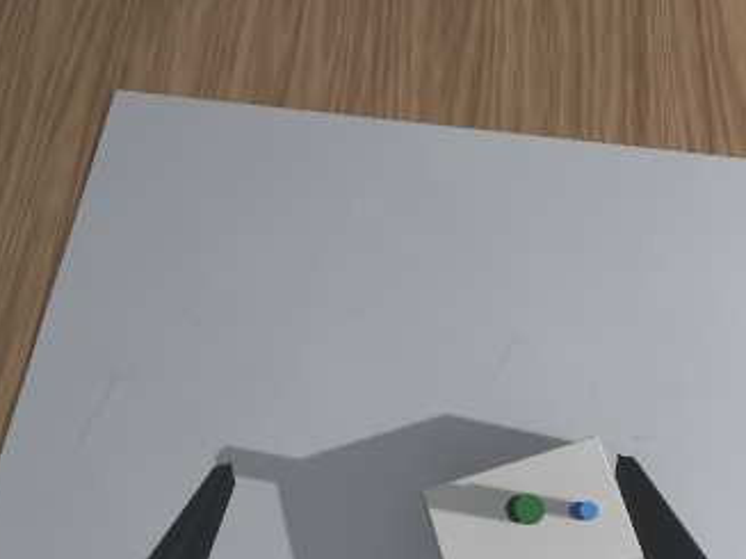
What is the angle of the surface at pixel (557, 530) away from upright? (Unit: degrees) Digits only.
90

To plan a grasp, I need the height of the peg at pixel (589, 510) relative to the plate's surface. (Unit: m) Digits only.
0.02

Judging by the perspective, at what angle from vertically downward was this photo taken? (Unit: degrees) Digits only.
20

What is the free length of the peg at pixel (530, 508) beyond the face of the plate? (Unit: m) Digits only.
0.02

